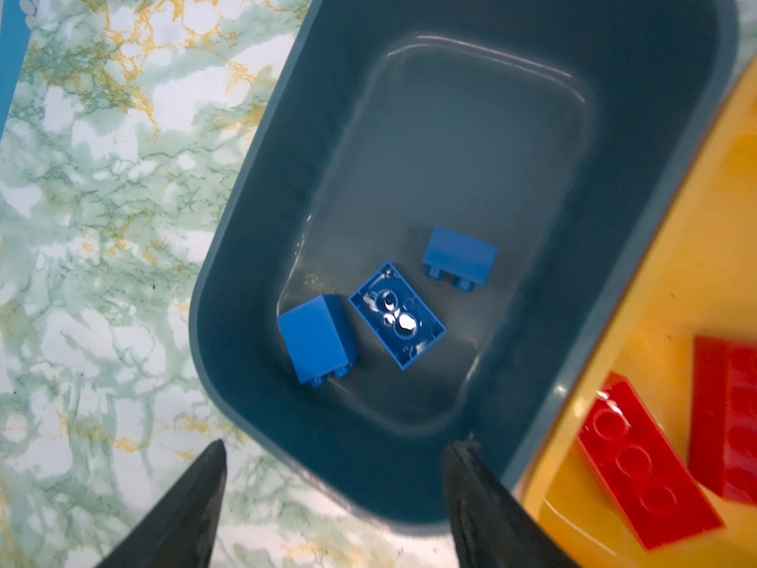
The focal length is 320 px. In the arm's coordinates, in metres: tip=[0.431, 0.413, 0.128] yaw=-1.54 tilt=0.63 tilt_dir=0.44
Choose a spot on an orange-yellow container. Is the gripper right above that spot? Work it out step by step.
Orange-yellow container: pixel (694, 290)
Spot straight below the gripper: (378, 382)
Offset right in the image ≈ 0.156 m
Offset up in the image ≈ 0.048 m
Image right, in the arm's axes = (cos(yaw), sin(yaw)) = (cos(-1.54), sin(-1.54)) = (0.031, -1.000)
Image up, in the arm's axes = (-sin(yaw), cos(yaw)) = (1.000, 0.031)
Move = offset right · image right + offset up · image up = 0.156 · (0.031, -1.000) + 0.048 · (1.000, 0.031) = (0.053, -0.155) m
Goal = tip + move = (0.431, 0.413) + (0.053, -0.155) = (0.484, 0.258) m
Distance to move = √(0.053² + (-0.155)²) = 0.164 m
Lined up (within 0.02 m)? 0.164 ≥ 0.02, so no
